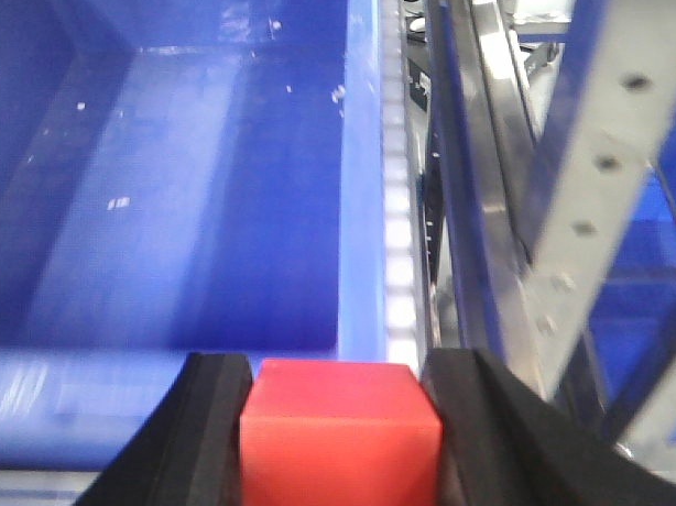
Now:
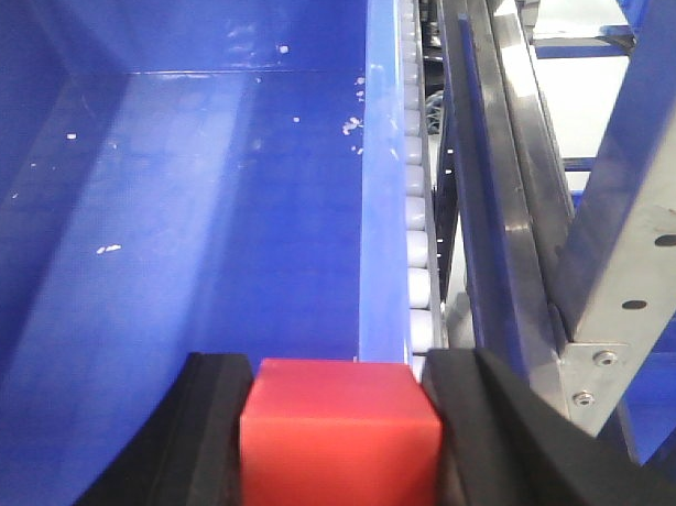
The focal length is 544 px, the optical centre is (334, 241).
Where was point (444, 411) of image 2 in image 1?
on the gripper
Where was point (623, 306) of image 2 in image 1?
[575, 232]
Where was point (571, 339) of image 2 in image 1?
[533, 267]
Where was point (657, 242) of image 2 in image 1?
[599, 168]
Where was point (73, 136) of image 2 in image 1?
[82, 106]
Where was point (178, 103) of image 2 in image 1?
[179, 76]
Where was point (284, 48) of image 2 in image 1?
[277, 24]
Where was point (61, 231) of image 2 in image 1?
[73, 189]
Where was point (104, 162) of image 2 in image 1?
[111, 128]
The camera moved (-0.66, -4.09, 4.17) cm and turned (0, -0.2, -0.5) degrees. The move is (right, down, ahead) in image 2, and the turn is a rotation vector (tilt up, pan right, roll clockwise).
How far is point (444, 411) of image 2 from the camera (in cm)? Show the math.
Same point in image 1: it moves with the camera, so can't triangulate
Estimated depth ≈ 10.0 cm
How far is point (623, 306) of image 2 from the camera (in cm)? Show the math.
Same point in image 1: (575, 232)
Lens distortion: small
Without the rotation = (575, 232) rotated by (0, 0.2, 0.5) degrees = (577, 234)
Shift in y = 234 − 306 = -72 px
Pixels from centre = 234 − 241 = -7 px
Depth = (focal length × move down − pixels from centre × move ahead) / shift = (544 × (-4.09) − (-7) × 4.17) / (-72) = (-2224.96 − (-29.19)) / (-72) = -2195.77 / (-72) = 30.5 cm
